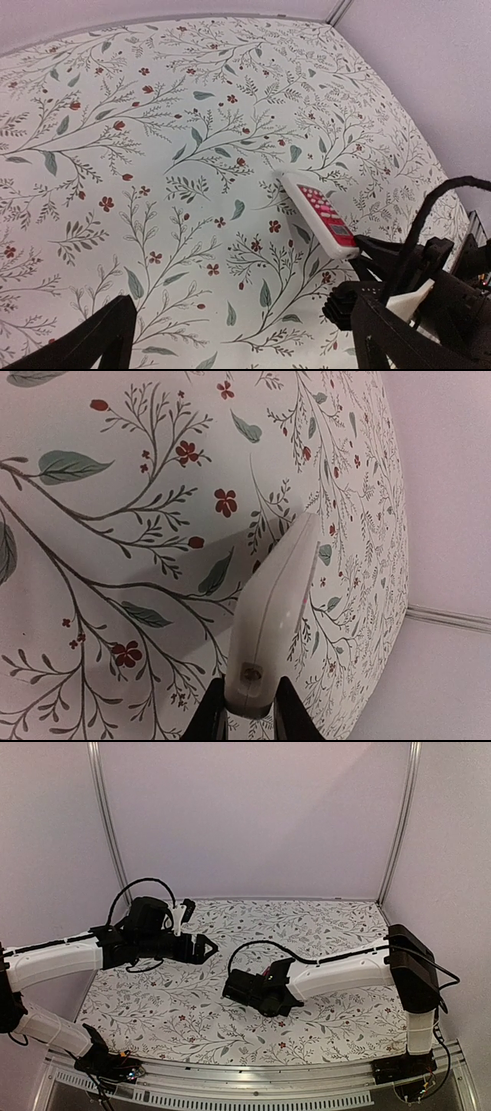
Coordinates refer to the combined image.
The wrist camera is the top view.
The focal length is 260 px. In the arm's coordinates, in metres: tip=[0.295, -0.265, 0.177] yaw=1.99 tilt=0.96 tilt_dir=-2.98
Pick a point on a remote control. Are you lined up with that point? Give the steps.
Remote control: at (322, 216)
Going straight down, the gripper lands at: (183, 308)
Offset right in the picture ≈ 0.137 m
Offset up in the picture ≈ 0.100 m
Picture right, in the arm's axes = (cos(yaw), sin(yaw)) = (cos(1.99), sin(1.99)) = (-0.407, 0.913)
Picture up, in the arm's axes = (-sin(yaw), cos(yaw)) = (-0.913, -0.407)
Move = offset right × picture right + offset up × picture up = 0.137 × (-0.407, 0.913) + 0.100 × (-0.913, -0.407) = (-0.147, 0.084) m
Goal = tip + move = (0.295, -0.265) + (-0.147, 0.084) = (0.148, -0.181) m
Distance to move = √((-0.147)² + 0.084²) = 0.169 m
Lined up (within 0.02 m)? 0.169 ≥ 0.02, so no
